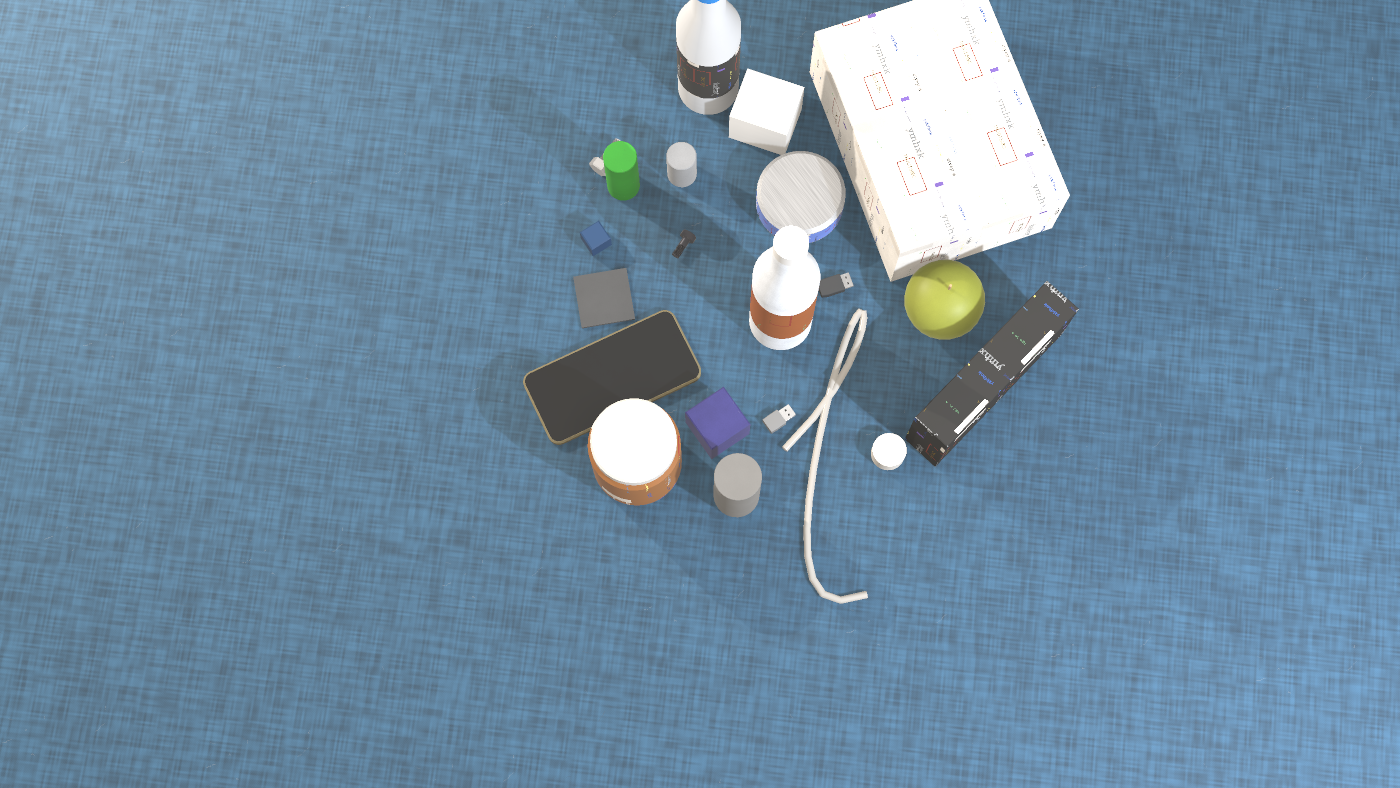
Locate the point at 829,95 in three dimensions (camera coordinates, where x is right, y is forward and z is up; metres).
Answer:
(0.124, 1.772, 0.286)

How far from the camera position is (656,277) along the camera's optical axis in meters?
1.781

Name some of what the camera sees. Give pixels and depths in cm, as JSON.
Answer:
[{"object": "block", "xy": [595, 238], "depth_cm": 176.8}, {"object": "can", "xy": [801, 194], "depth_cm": 176.4}]

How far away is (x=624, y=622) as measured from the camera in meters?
1.701

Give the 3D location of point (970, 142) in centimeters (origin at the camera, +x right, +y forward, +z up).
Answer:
(25.0, 171.3, 23.3)

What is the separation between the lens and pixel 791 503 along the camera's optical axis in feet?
5.667

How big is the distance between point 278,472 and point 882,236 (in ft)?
2.000

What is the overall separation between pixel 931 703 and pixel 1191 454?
0.341 metres

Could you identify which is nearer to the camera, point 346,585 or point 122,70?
point 346,585

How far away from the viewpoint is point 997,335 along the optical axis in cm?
167.2

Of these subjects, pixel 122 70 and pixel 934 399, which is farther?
pixel 122 70

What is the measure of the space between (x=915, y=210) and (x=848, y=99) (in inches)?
4.90

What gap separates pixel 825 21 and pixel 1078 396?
1.477ft

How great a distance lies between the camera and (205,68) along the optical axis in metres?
1.835

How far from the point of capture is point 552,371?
1750 millimetres

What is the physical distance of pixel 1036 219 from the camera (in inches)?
68.57

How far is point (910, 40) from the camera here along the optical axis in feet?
5.701
